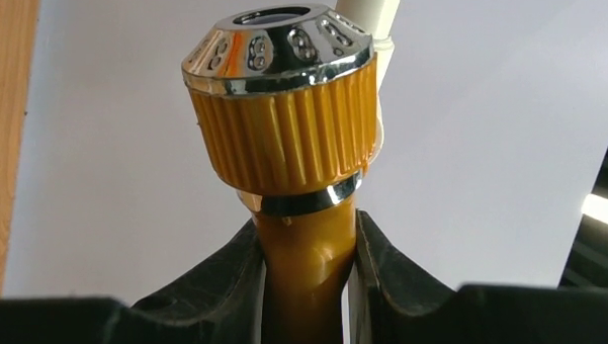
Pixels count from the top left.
Let me know the depth of the spot at 1,208. Use cm.
Answer:
63.3 centimeters
Need depth of the spot at 69,144 from the camera. Use cm.
Answer:
67.7 centimeters
What's the z-distance of the spot at 266,110 from the camera, in cm?
Answer:
8.2 centimeters
Find out if the spot at 348,51 is farther than 4 centimeters from the camera
Yes or no?
Answer:
Yes
